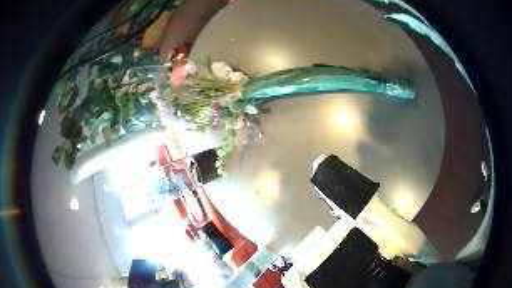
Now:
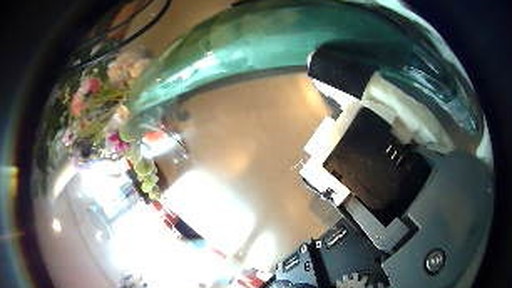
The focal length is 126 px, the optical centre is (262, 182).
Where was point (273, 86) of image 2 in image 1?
[320, 98]
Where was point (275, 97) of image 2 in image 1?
[321, 102]
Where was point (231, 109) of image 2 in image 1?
[300, 107]
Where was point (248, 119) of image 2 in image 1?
[308, 112]
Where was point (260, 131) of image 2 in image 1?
[314, 117]
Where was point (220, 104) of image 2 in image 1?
[294, 105]
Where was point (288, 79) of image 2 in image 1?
[326, 95]
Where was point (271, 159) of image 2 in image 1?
[319, 130]
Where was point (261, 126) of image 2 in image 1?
[315, 114]
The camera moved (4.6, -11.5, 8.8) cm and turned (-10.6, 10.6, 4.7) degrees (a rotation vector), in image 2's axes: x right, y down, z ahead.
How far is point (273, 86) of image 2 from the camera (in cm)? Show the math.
Match in image 1: (320, 98)
Lens distortion: too large to triangulate
Depth ≈ 7.0 cm
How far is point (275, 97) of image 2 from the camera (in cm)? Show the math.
Match in image 1: (321, 102)
Lens distortion: too large to triangulate
Depth ≈ 7.4 cm
